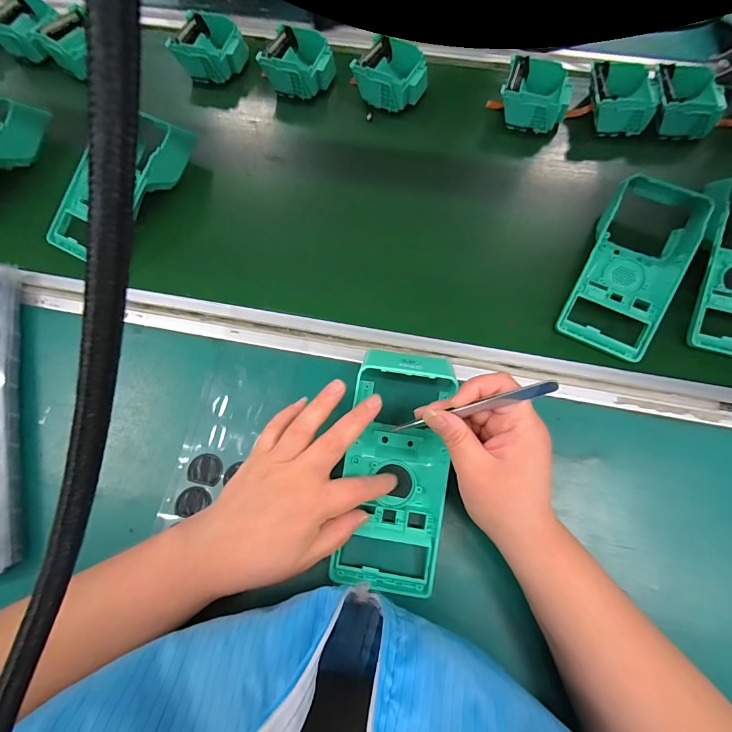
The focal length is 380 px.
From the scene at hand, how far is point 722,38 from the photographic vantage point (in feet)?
1.638

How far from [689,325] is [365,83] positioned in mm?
444

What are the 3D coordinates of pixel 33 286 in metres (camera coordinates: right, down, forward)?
(-0.348, -0.083, 0.395)

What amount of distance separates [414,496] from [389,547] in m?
0.052

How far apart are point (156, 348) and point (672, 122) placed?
0.621m

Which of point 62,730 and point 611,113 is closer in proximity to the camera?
point 62,730

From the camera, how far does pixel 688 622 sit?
11.27 inches

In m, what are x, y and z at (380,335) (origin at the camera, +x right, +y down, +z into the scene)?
(0.014, -0.031, 0.380)

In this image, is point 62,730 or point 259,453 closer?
point 62,730

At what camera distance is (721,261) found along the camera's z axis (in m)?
0.373

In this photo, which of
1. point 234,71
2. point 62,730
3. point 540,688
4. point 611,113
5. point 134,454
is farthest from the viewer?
point 234,71

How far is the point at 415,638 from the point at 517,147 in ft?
1.718

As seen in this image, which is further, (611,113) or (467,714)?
(611,113)

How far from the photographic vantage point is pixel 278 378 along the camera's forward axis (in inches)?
13.89

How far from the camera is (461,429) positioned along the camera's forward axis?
10.32 inches

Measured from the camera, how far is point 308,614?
0.702ft

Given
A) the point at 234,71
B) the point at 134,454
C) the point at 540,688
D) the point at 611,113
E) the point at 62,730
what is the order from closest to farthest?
the point at 62,730, the point at 540,688, the point at 134,454, the point at 611,113, the point at 234,71

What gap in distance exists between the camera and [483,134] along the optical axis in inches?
18.86

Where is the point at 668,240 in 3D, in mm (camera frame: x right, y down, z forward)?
(316, -131, 395)

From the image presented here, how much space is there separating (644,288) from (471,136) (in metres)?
0.279

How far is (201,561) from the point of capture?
242mm

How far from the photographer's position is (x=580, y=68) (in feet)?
1.605

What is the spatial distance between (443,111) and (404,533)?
1.628 feet
